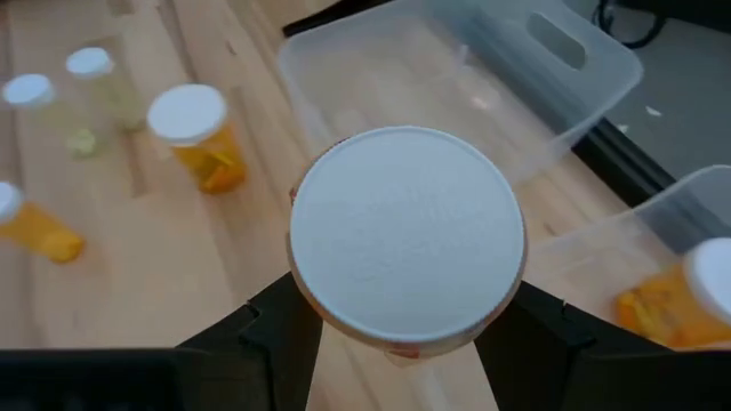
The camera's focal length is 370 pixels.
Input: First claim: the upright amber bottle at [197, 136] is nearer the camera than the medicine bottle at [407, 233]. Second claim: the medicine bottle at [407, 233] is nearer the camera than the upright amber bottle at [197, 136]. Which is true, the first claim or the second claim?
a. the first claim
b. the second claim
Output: b.
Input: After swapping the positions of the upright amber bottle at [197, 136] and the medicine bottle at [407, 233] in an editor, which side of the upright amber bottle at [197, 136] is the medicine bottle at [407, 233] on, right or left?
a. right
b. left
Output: b.
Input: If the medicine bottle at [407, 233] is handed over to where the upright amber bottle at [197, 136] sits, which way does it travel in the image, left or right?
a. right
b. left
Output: b.
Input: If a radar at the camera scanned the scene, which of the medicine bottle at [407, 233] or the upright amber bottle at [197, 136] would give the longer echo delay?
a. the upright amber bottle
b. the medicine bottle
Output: a.
